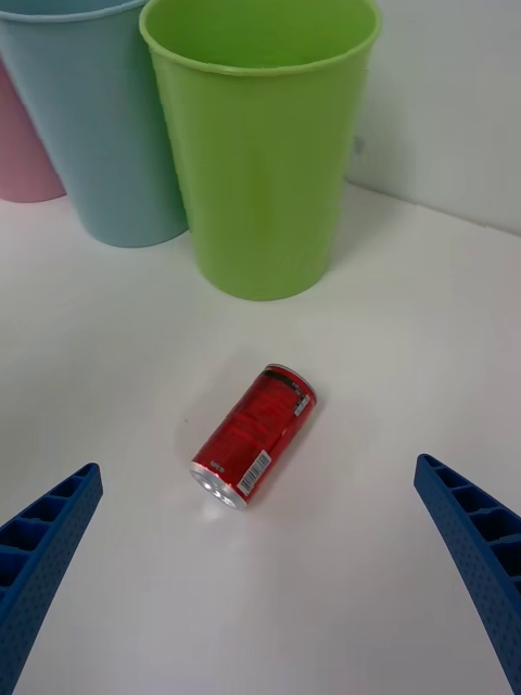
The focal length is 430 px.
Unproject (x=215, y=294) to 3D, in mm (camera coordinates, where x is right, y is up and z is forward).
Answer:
(-42, 58, 442)

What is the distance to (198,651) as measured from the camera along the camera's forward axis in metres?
0.282

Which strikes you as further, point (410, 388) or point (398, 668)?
point (410, 388)

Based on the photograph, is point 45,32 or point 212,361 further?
point 212,361

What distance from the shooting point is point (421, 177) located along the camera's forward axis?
481 mm

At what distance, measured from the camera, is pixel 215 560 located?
1.021ft

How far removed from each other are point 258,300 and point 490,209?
28.1cm

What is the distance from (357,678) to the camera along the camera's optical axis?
273 mm

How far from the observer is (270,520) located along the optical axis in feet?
1.067

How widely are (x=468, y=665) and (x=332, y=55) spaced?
453 millimetres

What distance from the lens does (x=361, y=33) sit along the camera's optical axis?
11.72 inches

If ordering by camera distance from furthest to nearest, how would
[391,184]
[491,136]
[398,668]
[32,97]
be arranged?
[391,184]
[491,136]
[32,97]
[398,668]

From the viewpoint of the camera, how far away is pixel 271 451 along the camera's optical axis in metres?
0.312

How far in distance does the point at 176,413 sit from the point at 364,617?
0.210 meters

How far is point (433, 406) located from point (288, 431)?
14.1 cm

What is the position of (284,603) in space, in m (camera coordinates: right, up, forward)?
(0.020, -0.177, 0.296)

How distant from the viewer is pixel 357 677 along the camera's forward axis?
0.896ft

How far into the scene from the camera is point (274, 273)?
40.3 cm

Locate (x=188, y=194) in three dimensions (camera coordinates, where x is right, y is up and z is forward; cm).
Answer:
(-5.8, 13.4, 36.7)

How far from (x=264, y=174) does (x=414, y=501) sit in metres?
0.273

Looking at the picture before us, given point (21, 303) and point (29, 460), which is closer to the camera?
point (29, 460)

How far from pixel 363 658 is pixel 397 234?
40.6 centimetres

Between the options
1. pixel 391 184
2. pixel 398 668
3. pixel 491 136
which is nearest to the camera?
pixel 398 668
